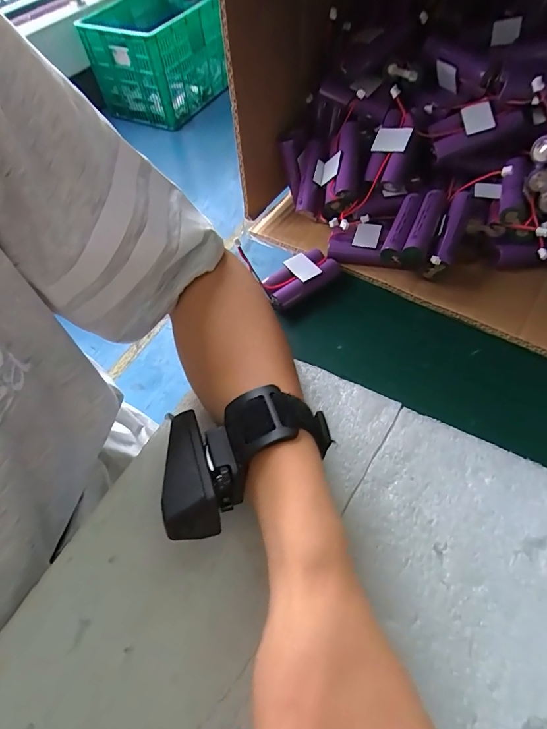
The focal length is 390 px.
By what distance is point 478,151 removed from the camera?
32.7 cm

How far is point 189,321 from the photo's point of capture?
274mm

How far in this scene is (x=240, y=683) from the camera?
0.637 ft

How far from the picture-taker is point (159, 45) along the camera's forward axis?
1.677 metres

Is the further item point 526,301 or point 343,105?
point 343,105

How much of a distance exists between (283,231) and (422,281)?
0.468 ft

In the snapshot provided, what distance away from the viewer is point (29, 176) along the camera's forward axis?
0.182m

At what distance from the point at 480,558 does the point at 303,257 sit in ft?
0.832

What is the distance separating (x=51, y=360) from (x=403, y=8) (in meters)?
0.401

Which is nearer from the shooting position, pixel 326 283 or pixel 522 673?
pixel 522 673

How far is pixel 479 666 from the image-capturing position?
190 millimetres

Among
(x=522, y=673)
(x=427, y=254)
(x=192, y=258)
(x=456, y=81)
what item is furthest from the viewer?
(x=456, y=81)

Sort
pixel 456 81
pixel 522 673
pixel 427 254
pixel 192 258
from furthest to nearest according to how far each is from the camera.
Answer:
pixel 456 81
pixel 427 254
pixel 192 258
pixel 522 673

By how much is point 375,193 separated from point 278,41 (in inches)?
7.47

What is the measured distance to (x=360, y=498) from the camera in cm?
23.7

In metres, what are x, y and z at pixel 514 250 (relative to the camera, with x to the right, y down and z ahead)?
(0.199, -0.095, 0.324)

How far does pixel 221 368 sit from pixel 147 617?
141 millimetres

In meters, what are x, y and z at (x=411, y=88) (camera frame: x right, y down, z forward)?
(0.119, -0.238, 0.339)

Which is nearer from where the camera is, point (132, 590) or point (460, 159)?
point (132, 590)

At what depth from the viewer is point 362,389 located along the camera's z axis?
27.8cm

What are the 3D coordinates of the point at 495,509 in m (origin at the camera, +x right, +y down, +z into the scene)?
(0.129, 0.084, 0.228)

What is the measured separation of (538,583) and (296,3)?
45.5 cm

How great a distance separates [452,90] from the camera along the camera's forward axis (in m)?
0.342
